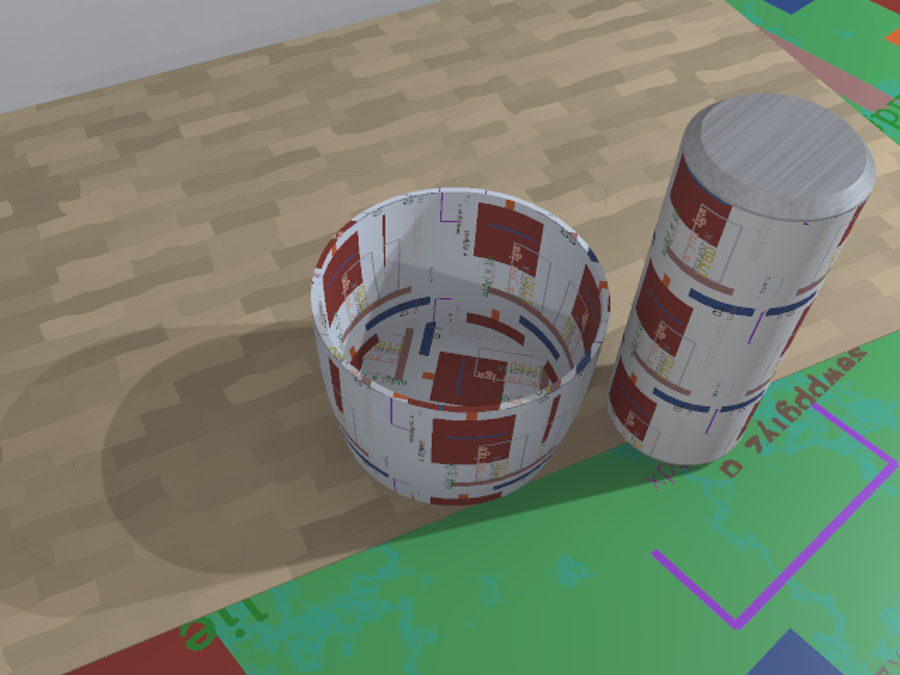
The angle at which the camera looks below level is 51°.
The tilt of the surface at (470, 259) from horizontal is 85°.
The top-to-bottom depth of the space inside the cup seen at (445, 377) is 2.6 inches.
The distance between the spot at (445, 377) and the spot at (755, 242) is 5.8 inches.
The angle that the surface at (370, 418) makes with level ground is 88°.
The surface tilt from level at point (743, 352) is 90°.
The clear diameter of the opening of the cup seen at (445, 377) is 3.7 inches.
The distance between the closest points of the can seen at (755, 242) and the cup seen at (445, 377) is 0.4 inches.
